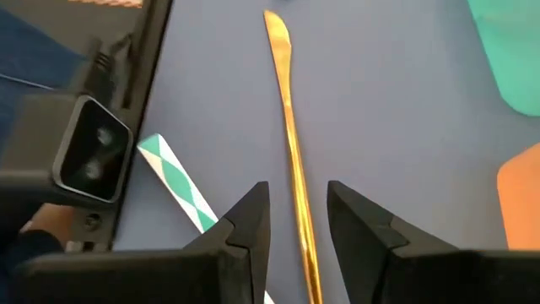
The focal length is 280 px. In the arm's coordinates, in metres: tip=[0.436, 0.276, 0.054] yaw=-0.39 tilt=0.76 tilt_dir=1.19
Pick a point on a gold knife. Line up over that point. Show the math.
Gold knife: pixel (290, 144)
Where the gripper would land: (288, 219)
Offset right in the image ~ 0.002 m
Offset up in the image ~ 0.044 m
Image right, in the arm's axes = (cos(yaw), sin(yaw)) = (cos(-0.39), sin(-0.39)) = (0.925, -0.380)
Image up, in the arm's axes = (-sin(yaw), cos(yaw)) = (0.380, 0.925)
Move = offset right * image right + offset up * image up = 0.002 * (0.925, -0.380) + 0.044 * (0.380, 0.925) = (0.019, 0.040) m
Target = tip + move = (0.436, 0.276) + (0.019, 0.040) = (0.455, 0.316) m
Distance to move = sqrt(0.019**2 + 0.040**2) = 0.044 m
Lined up before moving (within 0.02 m)? 0.044 >= 0.02, so no
